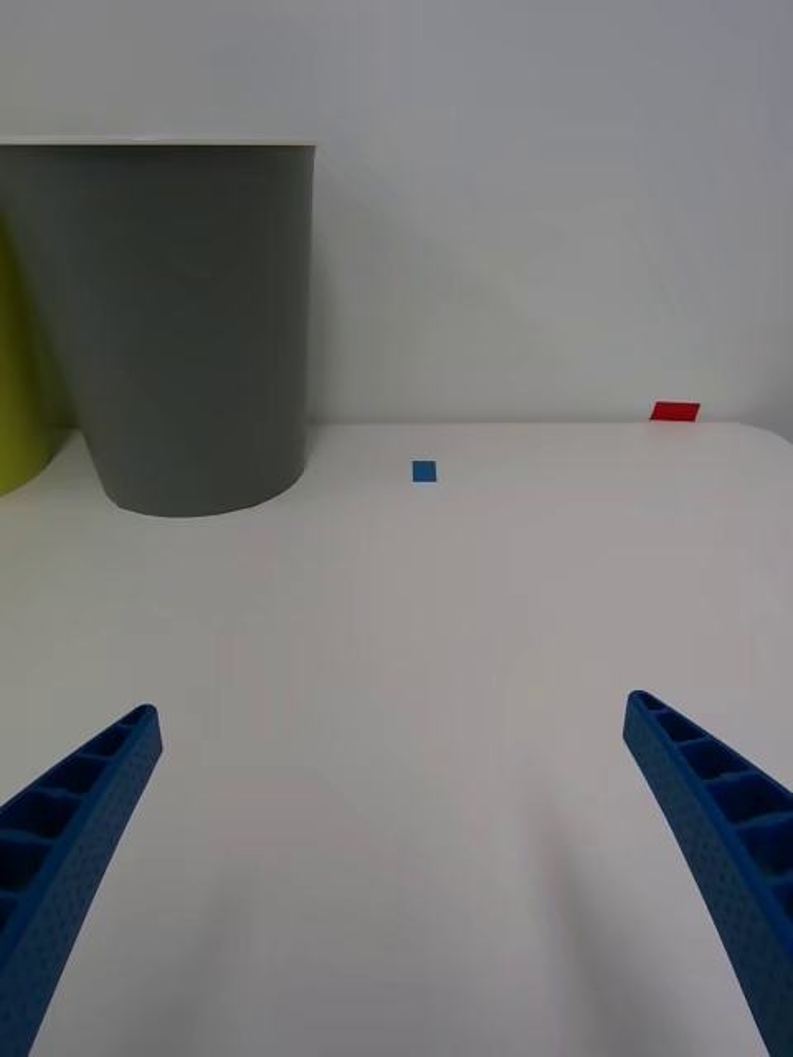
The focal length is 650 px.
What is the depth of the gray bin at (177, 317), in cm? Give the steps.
Physical span ≈ 22.7 cm
Edges: (156, 146), (156, 514)
Apparent span = 514 - 146 = 368 px
Distance from the camera = focal length * physical span / apparent span = 650 * 22.7 / 368 = 40.1 cm
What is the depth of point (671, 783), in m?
0.121
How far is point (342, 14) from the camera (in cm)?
45.1
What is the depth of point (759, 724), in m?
0.289
